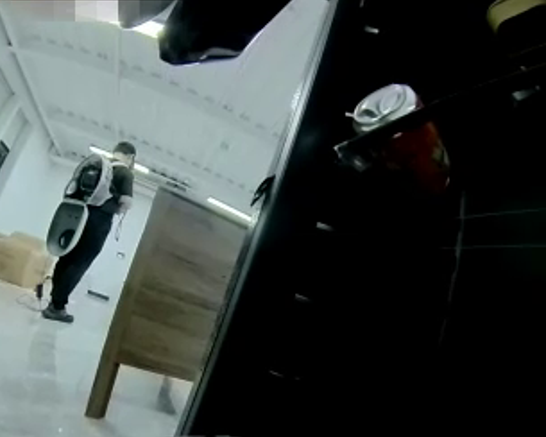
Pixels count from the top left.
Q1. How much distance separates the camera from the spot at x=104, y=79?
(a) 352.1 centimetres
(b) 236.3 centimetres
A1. a

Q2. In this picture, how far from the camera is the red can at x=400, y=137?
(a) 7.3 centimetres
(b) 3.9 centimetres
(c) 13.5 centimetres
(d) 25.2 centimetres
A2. d

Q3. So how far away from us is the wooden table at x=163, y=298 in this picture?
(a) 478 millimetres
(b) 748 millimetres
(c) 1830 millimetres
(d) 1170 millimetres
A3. b

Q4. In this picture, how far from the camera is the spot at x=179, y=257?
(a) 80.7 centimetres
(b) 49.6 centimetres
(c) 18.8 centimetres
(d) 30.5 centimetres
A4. a

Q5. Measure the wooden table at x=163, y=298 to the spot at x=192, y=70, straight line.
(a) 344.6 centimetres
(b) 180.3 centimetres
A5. a

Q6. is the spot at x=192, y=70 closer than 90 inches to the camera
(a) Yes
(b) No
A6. b

